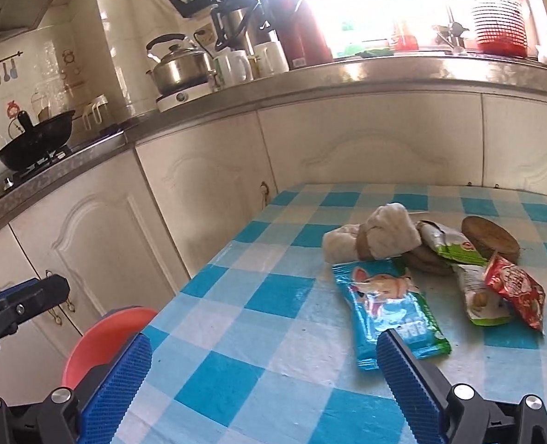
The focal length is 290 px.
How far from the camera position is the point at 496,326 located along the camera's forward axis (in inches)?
6.66

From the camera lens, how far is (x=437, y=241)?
224 mm

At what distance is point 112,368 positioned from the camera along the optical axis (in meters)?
0.07

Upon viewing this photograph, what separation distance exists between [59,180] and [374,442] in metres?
0.75

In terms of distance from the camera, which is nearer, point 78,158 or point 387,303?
point 387,303

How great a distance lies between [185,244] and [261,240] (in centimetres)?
53.0

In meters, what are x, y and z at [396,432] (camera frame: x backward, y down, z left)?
(-0.127, 0.126, -0.078)

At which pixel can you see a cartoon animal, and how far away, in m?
(390, 310), 0.207 m

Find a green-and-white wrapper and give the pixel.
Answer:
(480, 301)

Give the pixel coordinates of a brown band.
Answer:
[363,243]

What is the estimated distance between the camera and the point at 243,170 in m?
0.61

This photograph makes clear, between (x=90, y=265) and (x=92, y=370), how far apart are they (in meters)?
0.70

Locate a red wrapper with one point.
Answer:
(514, 289)

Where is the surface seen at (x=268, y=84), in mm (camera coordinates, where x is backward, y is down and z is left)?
(-458, -241, 7)

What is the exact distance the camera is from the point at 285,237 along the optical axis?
1.240 feet

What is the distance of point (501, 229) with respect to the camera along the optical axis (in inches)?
10.13

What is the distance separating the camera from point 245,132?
555mm

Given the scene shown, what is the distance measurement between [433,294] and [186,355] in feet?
0.76

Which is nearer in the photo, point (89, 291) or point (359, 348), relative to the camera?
point (359, 348)

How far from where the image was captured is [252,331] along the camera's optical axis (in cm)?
23.9

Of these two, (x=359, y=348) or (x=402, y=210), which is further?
(x=402, y=210)

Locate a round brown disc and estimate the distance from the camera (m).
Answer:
(491, 234), 0.253 m
